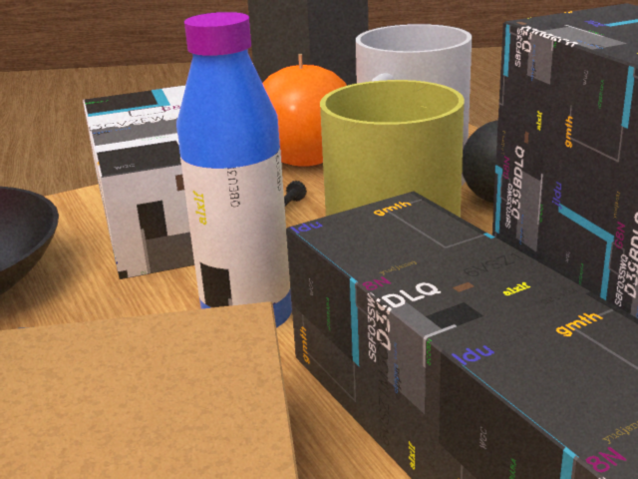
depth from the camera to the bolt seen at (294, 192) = 58 centimetres.
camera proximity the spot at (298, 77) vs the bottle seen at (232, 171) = The bottle seen at (232, 171).
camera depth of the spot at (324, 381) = 39 centimetres.
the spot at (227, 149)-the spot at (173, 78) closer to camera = The spot at (227, 149).
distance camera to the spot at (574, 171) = 32 centimetres.
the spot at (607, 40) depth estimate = 31 centimetres.
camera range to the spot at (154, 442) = 28 centimetres.
